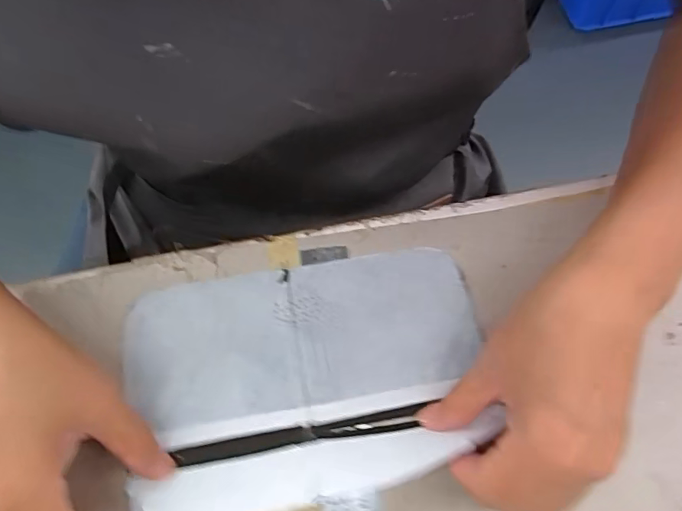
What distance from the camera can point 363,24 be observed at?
0.21 metres

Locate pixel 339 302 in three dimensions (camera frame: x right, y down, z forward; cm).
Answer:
(-0.1, 2.7, 29.3)

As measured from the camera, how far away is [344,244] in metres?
0.31

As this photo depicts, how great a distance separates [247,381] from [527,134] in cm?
37.4

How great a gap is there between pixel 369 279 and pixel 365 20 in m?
0.14

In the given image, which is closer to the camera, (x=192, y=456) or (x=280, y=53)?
(x=280, y=53)

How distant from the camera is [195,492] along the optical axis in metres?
0.25

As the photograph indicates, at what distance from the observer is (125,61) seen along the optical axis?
22.4 centimetres

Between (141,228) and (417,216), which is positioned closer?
(417,216)

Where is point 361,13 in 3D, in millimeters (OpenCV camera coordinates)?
(9, -102, 210)

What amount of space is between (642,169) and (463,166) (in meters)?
0.24

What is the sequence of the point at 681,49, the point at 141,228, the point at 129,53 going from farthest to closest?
the point at 141,228 > the point at 681,49 > the point at 129,53

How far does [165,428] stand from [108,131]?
0.16 m

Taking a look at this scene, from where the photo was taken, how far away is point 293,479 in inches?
9.80

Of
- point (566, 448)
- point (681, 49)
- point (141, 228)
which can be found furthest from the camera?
point (141, 228)

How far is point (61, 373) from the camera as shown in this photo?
22.5 centimetres

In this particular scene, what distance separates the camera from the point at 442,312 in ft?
0.96

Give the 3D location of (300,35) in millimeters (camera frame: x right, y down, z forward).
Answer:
(-18, -96, 217)

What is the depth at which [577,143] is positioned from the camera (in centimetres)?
46.9

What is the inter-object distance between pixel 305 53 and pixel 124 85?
85 millimetres

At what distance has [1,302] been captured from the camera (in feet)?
0.74

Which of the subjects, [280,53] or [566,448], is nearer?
[566,448]
